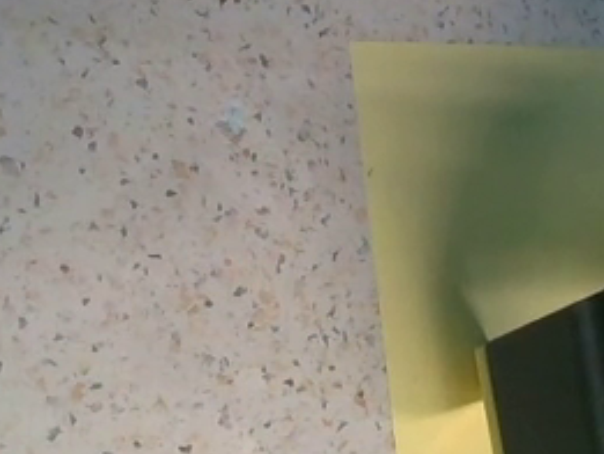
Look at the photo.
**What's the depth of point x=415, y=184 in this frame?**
0.261 metres.

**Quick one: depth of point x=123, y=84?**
0.210 metres.

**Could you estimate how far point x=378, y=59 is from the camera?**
0.255 metres.

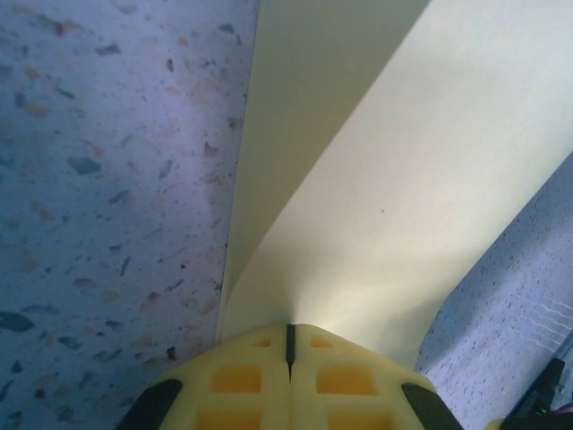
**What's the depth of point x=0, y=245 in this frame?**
0.050 metres.

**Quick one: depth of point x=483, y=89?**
0.107 metres.

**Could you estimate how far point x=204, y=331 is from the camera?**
0.077 metres.

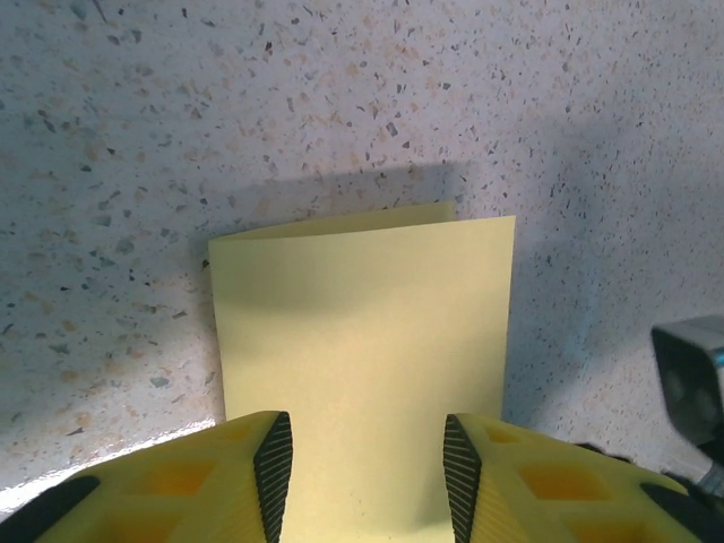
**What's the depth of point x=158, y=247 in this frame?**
0.104 metres.

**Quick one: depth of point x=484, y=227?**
0.135 metres.

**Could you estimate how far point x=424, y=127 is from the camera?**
0.147 metres.

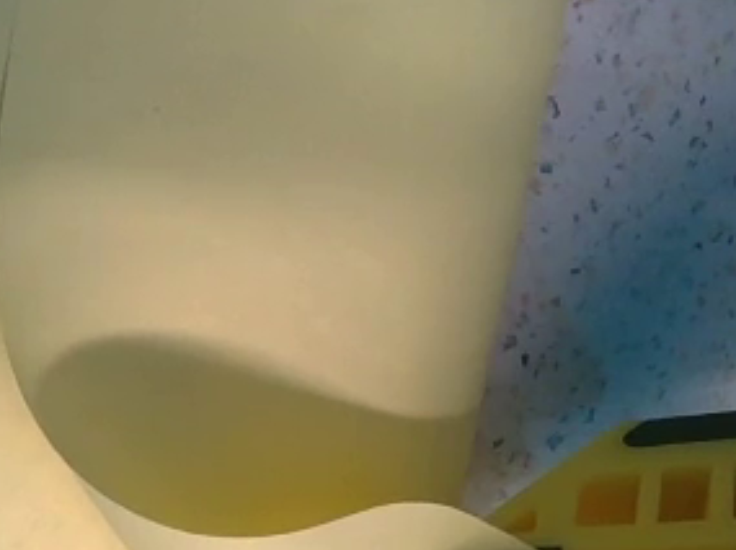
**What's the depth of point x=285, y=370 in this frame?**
0.161 metres.

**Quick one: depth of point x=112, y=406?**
0.145 metres.

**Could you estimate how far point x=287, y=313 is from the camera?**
0.158 metres.

